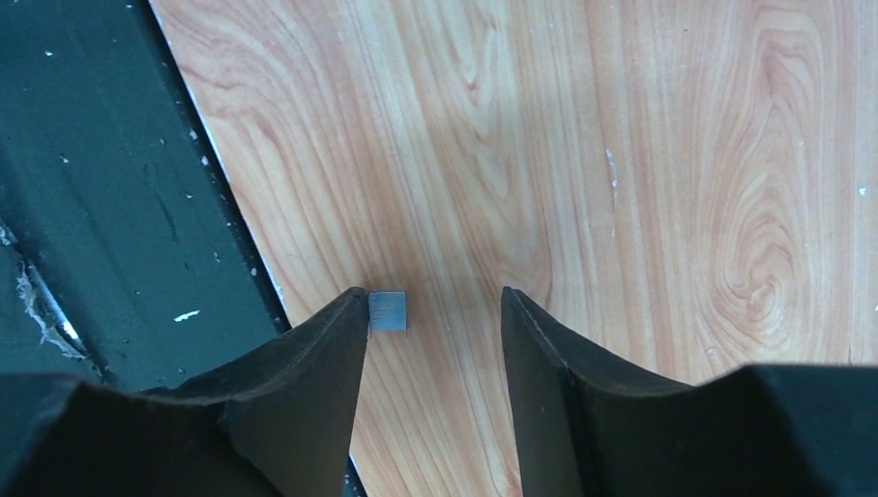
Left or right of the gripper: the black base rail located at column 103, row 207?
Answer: Left
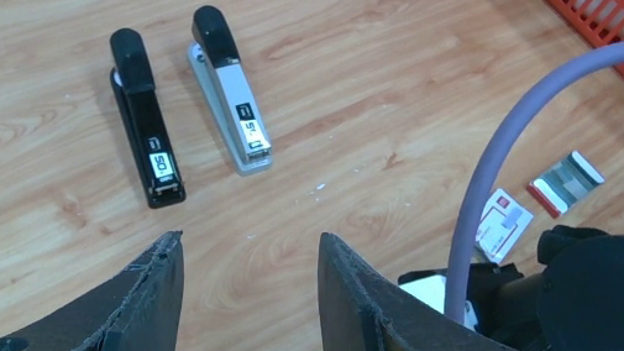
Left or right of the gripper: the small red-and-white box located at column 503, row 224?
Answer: Right
